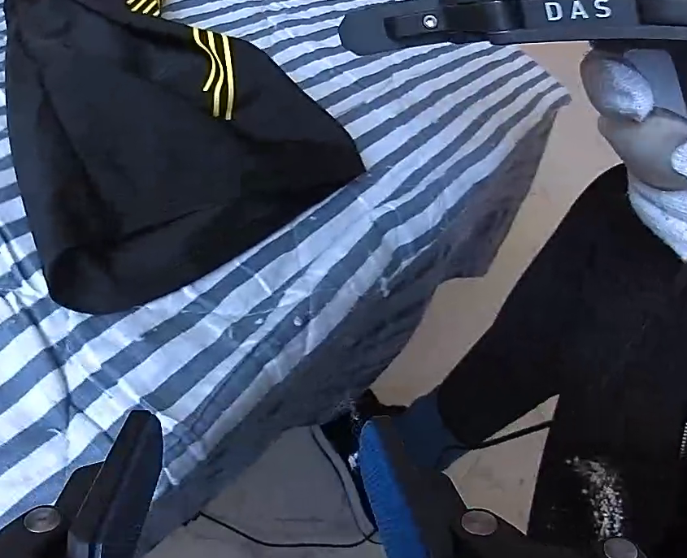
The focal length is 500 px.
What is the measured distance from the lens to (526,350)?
1.413ft

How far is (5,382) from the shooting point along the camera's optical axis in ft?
0.514

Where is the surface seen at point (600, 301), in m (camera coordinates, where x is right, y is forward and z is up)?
(0.196, 0.349, -0.015)

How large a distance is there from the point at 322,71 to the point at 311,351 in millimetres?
231

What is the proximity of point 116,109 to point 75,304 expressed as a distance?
101 millimetres

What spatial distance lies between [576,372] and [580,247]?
10.0 cm

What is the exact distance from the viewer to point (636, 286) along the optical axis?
0.320 metres

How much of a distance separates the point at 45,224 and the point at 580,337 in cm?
36.3

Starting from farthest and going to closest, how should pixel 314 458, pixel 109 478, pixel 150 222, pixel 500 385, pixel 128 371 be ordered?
pixel 314 458 > pixel 500 385 > pixel 150 222 > pixel 128 371 > pixel 109 478

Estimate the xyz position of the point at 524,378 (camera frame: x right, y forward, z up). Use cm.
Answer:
(16.8, 43.8, -8.8)

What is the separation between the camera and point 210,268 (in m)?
0.218

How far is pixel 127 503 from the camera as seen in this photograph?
0.263 ft

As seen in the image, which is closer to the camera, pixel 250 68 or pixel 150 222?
pixel 150 222

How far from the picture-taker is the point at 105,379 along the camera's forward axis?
17.2cm

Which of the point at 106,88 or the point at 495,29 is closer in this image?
the point at 495,29

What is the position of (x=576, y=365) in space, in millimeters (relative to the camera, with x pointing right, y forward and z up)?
(181, 357, -63)

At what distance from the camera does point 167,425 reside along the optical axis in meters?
0.167

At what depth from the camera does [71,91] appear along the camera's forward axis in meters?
0.216

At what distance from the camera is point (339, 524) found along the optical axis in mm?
625

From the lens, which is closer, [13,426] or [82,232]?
[13,426]

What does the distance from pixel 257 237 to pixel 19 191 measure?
4.64 inches

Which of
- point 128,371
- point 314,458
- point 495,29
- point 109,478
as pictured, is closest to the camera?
point 109,478

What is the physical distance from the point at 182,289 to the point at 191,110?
0.292ft
